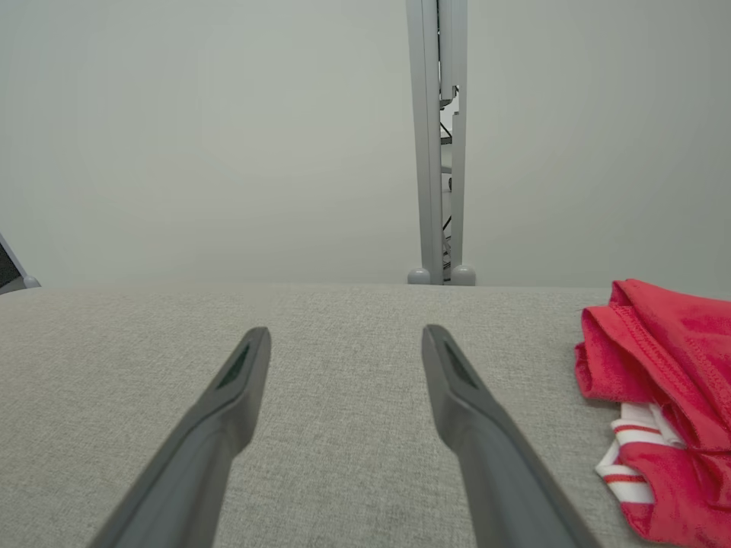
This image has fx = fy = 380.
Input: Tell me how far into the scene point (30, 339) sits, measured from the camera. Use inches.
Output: 13.0 in.
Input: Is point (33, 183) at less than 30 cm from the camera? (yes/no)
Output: No.
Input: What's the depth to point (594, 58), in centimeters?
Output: 46.2 cm.
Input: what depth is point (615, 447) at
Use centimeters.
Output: 16.7 cm.
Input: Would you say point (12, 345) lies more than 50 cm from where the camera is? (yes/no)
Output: No.
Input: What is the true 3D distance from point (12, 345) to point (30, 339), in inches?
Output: 0.6 in.
